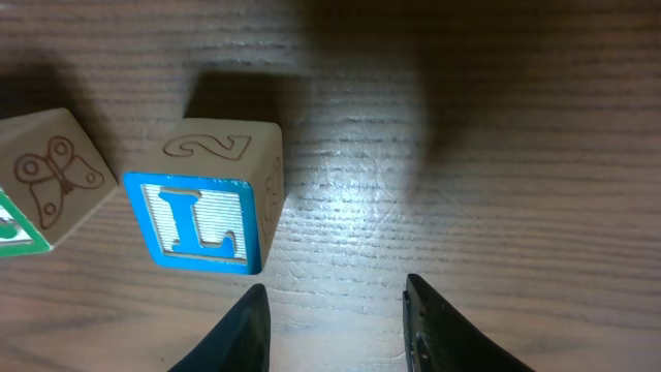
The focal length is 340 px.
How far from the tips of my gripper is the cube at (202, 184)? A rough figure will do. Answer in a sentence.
The distance from the fingertips to the cube at (202, 184) is 5 centimeters.

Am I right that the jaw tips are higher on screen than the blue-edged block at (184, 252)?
No.

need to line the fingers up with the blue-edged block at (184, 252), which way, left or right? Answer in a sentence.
From the hand's current position, the blue-edged block is to the left.

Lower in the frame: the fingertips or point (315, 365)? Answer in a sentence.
In the frame, point (315, 365) appears lower than the fingertips.

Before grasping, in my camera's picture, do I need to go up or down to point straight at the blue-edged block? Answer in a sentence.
As shown by the wrist cam, the gripper reaches the blue-edged block in aim by moving up.

